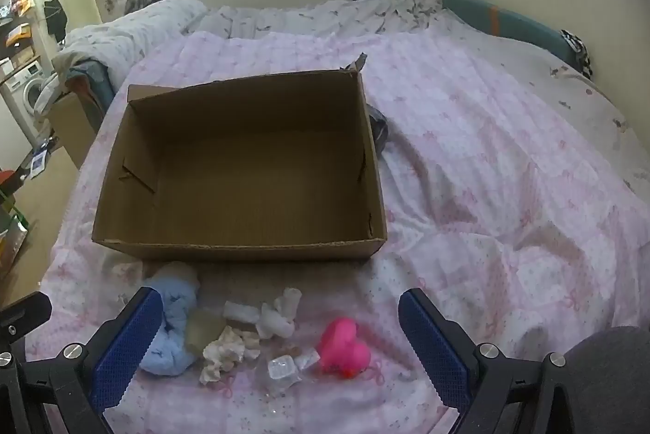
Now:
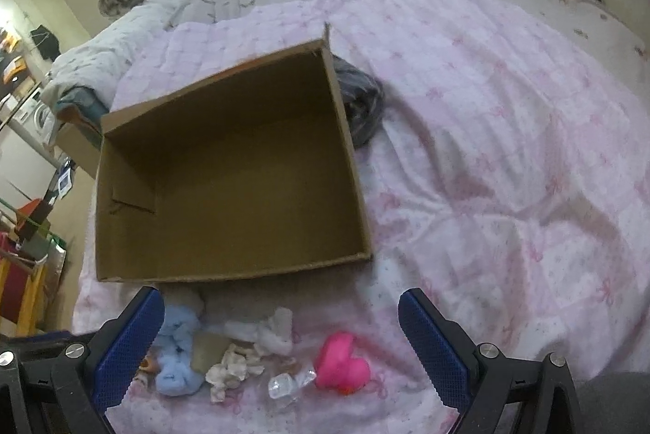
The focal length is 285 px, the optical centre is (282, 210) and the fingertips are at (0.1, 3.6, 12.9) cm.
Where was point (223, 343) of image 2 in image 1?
[219, 324]
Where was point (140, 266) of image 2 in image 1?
[139, 233]
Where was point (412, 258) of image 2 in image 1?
[408, 260]
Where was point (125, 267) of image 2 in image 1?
[124, 232]
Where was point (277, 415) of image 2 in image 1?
[273, 400]
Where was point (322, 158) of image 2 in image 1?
[331, 167]
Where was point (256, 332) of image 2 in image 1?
[258, 313]
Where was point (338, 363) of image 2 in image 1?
[345, 342]
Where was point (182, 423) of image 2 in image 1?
[162, 407]
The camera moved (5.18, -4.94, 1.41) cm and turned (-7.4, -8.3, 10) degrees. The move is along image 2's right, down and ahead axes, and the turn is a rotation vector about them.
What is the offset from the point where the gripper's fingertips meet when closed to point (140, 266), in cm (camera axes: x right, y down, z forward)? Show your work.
In image 1: (139, 233)
Lens distortion: large, but it mostly cancels out here
With the camera's turn undone = (139, 233) rotated by (7.4, 8.3, -10) degrees = (191, 215)
Disparity in x = 191 - 140 = 51 px
Pixels from centre = 191 - 282 = -91 px
Depth = (focal length * move right - pixels from centre * move ahead) / disparity = (285 * 5.18 - (-91) * 1.41) / 51 = (1476.3 - (-128.31)) / 51 = 1604.61 / 51 = 31.5 cm
Right of the camera ≈ -17.4 cm
Down from the camera ≈ 7.0 cm
From the fingertips = (right, down, depth) - fingertips = (-17.4, 7.0, 31.5) - (0.1, 3.6, 12.9) = (-17.5, 3.4, 18.6) cm
Between the fingers? no
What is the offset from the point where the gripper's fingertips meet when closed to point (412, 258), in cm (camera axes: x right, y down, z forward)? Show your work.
In image 1: (408, 260)
Lens distortion: small
With the camera's turn undone = (408, 260) rotated by (7.4, 8.3, -10) degrees = (464, 197)
Disparity in y = 197 - 258 = -61 px
Pixels from centre = 197 - 210 = -13 px
Depth = (focal length * move down - pixels from centre * move ahead) / disparity = (285 * (-4.94) - (-13) * 1.41) / (-61) = (-1407.9 - (-18.33)) / (-61) = -1389.57 / (-61) = 22.8 cm
Right of the camera ≈ 11.3 cm
Down from the camera ≈ 4.2 cm
From the fingertips = (right, down, depth) - fingertips = (11.3, 4.2, 22.8) - (0.1, 3.6, 12.9) = (11.2, 0.6, 9.9) cm
Between the fingers? no
